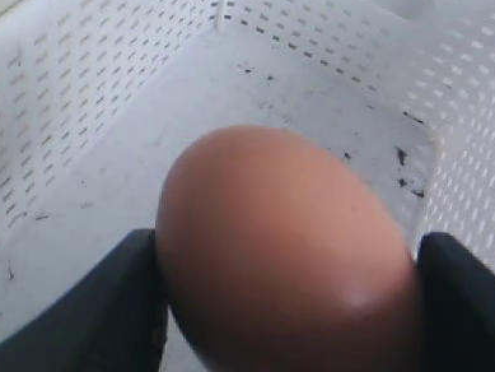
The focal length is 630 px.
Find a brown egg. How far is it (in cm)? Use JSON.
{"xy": [288, 268], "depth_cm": 9.4}
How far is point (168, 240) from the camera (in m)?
0.105
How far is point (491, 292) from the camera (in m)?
0.092
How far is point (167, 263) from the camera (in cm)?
10.4
